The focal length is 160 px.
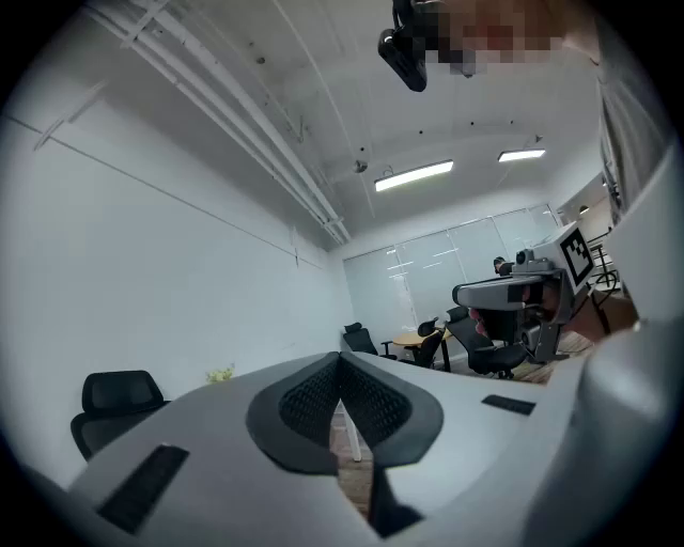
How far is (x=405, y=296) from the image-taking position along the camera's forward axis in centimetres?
274.3

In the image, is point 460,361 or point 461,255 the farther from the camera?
point 461,255

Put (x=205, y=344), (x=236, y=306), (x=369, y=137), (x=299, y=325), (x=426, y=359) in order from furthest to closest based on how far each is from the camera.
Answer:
(x=369, y=137), (x=299, y=325), (x=426, y=359), (x=236, y=306), (x=205, y=344)

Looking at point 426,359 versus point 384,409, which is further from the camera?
point 426,359

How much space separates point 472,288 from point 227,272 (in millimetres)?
1318

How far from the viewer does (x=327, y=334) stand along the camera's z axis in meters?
2.25

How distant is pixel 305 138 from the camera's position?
1.79m

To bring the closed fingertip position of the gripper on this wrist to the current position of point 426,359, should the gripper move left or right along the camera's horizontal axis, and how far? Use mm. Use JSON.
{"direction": "right", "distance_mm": 817}

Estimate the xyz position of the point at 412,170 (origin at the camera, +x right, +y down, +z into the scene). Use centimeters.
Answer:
(92.9, -134.6, 179.8)

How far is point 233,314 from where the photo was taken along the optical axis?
0.99 metres

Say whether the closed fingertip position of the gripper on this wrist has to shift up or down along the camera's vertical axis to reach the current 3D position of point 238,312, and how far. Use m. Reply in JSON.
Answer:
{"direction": "down", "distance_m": 0.233}

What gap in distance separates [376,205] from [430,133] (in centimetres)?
172.5

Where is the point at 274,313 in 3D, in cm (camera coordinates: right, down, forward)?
(-61.4, 37.4, 139.5)

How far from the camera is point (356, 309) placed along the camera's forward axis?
2985 mm

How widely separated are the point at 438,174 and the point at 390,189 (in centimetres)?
111.5

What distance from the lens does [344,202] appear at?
3.25 metres

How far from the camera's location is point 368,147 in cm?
224.9

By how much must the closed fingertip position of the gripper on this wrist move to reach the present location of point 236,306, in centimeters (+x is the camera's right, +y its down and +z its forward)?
(-76.2, 18.7, 92.8)

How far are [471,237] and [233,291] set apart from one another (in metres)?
3.62

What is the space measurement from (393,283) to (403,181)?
1.72m

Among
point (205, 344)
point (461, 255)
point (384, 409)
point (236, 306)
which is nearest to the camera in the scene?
point (384, 409)

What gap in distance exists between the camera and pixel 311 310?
81.57 inches

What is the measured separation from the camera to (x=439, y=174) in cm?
279.9

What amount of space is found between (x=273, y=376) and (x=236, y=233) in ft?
4.86

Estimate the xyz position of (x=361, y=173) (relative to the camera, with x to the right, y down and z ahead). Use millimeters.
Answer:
(271, -1294, 1889)

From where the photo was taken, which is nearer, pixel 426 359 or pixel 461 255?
pixel 426 359

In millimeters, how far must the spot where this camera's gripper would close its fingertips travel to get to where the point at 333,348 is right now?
2458
